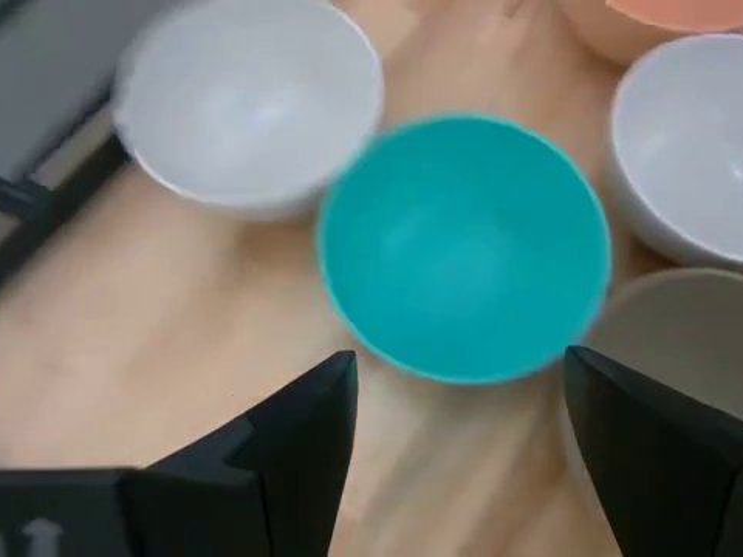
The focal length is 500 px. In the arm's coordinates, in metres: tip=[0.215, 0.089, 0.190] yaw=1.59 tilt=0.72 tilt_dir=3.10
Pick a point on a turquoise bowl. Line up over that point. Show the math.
Turquoise bowl: at (462, 248)
Where the gripper would land: (413, 439)
Gap right in the picture ~ 0.030 m
Gap up in the picture ~ 0.116 m
Picture right, in the arm's axes = (cos(yaw), sin(yaw)) = (cos(1.59), sin(1.59)) = (-0.019, 1.000)
Picture up, in the arm's axes = (-sin(yaw), cos(yaw)) = (-1.000, -0.019)
Move = gap right * picture right + gap up * picture up = 0.030 * (-0.019, 1.000) + 0.116 * (-1.000, -0.019) = (-0.117, 0.028) m
Target = tip + move = (0.215, 0.089) + (-0.117, 0.028) = (0.098, 0.117) m
Distance to move = sqrt((-0.117)**2 + 0.028**2) = 0.120 m
Already lined up (within 0.02 m)? 0.120 >= 0.02, so no
